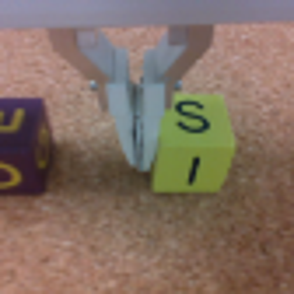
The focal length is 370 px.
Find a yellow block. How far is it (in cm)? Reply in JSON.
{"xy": [197, 145], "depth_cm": 15.0}
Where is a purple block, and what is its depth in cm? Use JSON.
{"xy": [26, 141], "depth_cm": 15.8}
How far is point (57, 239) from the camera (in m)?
0.165
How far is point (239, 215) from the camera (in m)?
0.174
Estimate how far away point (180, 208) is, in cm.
17.6
